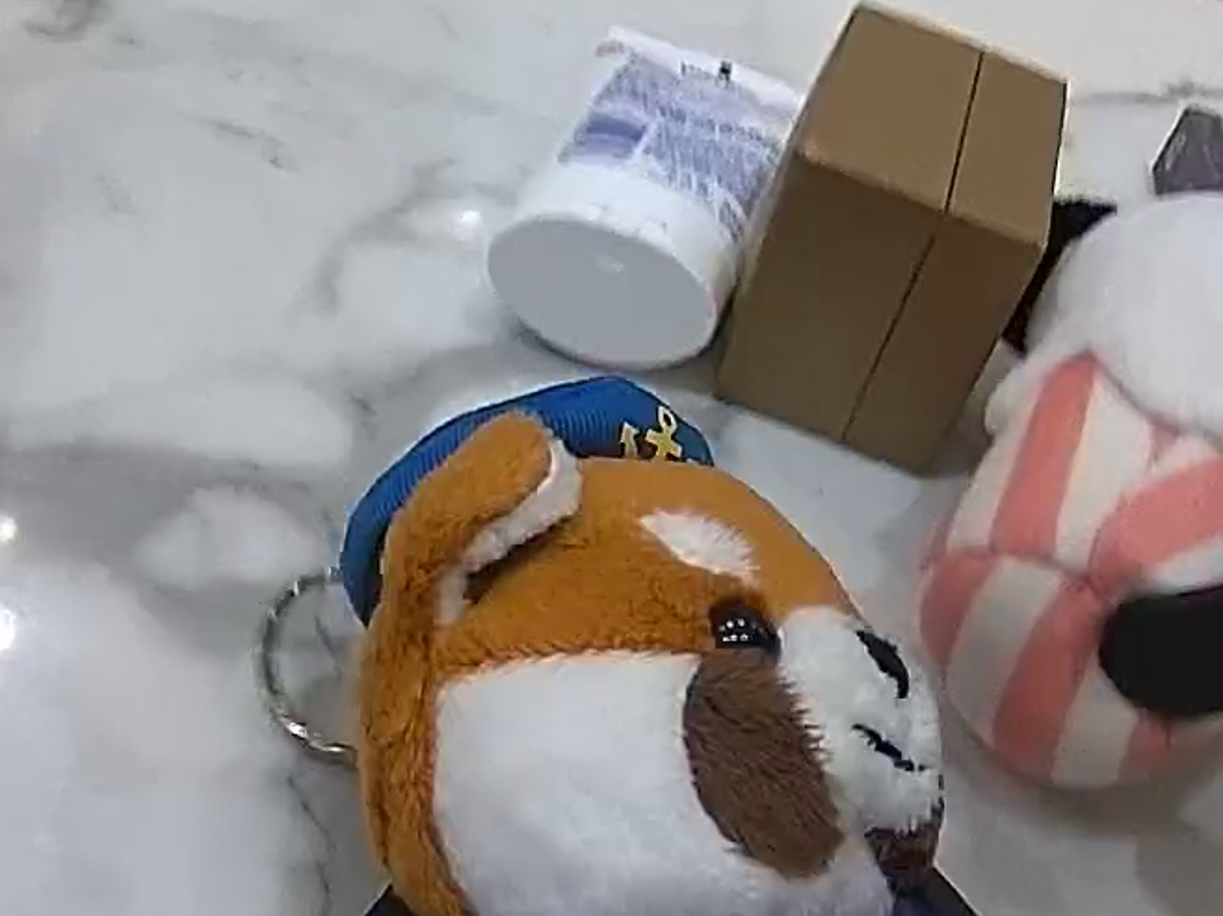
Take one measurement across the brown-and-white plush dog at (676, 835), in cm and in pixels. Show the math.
Real size ~ 4.9 cm
Endpoints: (373, 841), (935, 831)
Apparent size = sqrt((935 - 373)**2 + (841 - 831)**2) = 562 px
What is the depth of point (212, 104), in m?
0.250
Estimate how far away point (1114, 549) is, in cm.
16.1
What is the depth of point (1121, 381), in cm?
16.8
